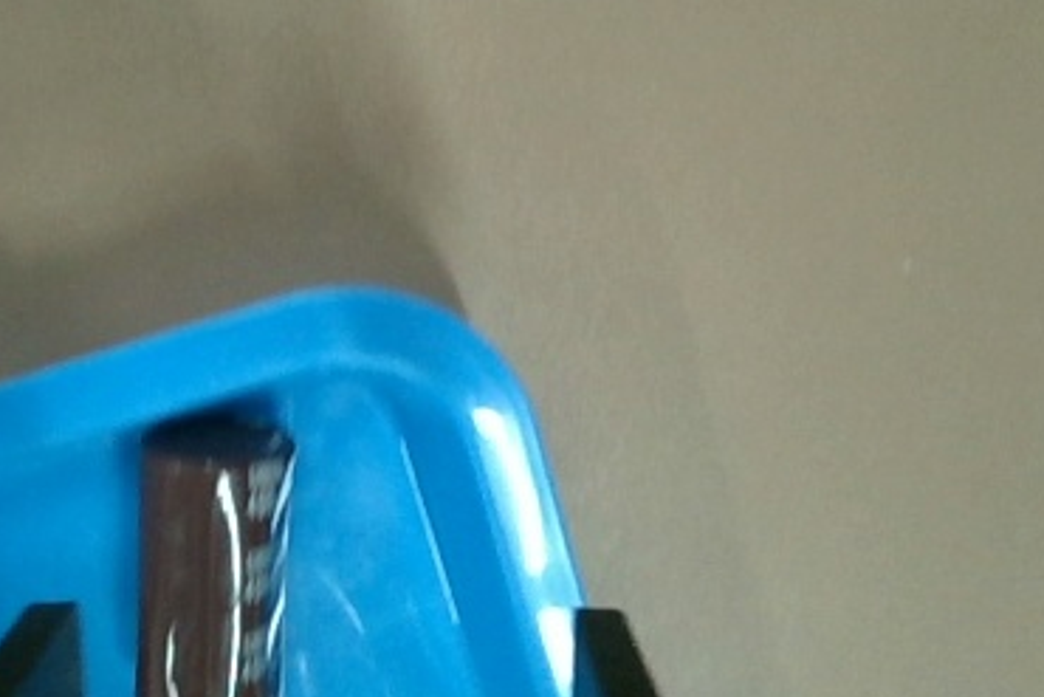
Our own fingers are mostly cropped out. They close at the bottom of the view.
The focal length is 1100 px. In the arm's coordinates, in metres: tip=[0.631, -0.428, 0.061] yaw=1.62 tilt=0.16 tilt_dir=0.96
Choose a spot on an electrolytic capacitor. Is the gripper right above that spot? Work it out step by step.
Electrolytic capacitor: at (215, 588)
Where the gripper would land: (304, 517)
Error right in the image ≈ -0.017 m
Error up in the image ≈ -0.001 m
Image right, in the arm's axes = (cos(yaw), sin(yaw)) = (cos(1.62), sin(1.62)) = (-0.049, 0.999)
Image up, in the arm's axes = (-sin(yaw), cos(yaw)) = (-0.999, -0.049)
Move = error right × image right + error up × image up = -0.017 × (-0.049, 0.999) + (-0.001) × (-0.999, -0.049) = (0.002, -0.017) m
Target = tip + move = (0.631, -0.428) + (0.002, -0.017) = (0.633, -0.445) m
Distance to move = √(0.002² + (-0.017)²) = 0.017 m
Lined up (within 0.02 m)? 0.017 < 0.02, so yes
